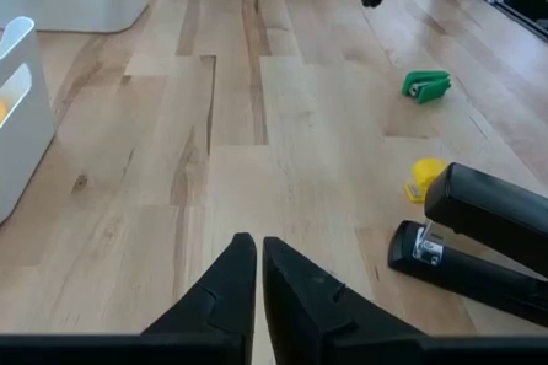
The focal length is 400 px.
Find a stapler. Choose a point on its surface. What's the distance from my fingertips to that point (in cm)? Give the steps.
Where the fingertips would meet: pixel (259, 253), depth ≈ 11.0 cm
Stapler: pixel (544, 235), depth ≈ 16.9 cm
Forward = object depth - fingertip depth = 16.9 - 11.0 = 5.9 cm
Right of the fingertips ≈ 12.9 cm
Down from the fingertips ≈ 0.3 cm
Straight-line distance = √(forward² + right² + down²) = √(5.9² + 12.9² + 0.3²) = 14.2 cm
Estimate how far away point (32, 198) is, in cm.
25.2
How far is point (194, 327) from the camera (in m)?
0.060
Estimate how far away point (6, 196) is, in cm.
23.2
